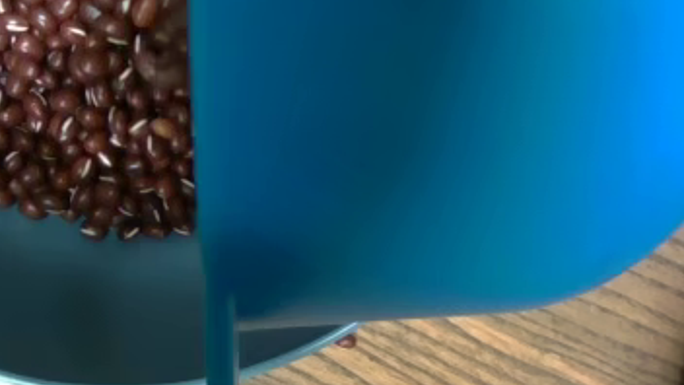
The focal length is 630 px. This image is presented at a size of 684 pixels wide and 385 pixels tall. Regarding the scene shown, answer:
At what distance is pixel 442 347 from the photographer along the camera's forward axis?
0.244 metres

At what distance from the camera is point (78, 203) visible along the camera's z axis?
0.514 ft

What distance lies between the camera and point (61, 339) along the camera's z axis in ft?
0.404

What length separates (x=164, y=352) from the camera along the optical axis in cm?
12.5

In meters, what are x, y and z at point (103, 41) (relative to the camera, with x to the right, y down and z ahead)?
(-0.059, -0.037, 0.152)

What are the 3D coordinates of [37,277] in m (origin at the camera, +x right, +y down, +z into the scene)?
(-0.072, 0.020, 0.140)

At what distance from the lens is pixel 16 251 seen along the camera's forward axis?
0.143m

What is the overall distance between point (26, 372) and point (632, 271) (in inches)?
8.97

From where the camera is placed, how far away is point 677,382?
0.891 ft

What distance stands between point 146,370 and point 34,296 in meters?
0.037

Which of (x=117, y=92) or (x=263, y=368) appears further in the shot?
(x=117, y=92)

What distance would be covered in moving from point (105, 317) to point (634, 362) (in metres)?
0.217

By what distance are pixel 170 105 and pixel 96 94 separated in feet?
0.061

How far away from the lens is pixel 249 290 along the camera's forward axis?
83 mm

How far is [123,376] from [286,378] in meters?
0.119

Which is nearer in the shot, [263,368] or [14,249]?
[263,368]

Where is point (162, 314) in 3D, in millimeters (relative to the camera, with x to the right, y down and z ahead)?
(-41, 28, 138)

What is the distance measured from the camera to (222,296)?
0.081 m

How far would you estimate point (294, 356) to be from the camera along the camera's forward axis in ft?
0.387
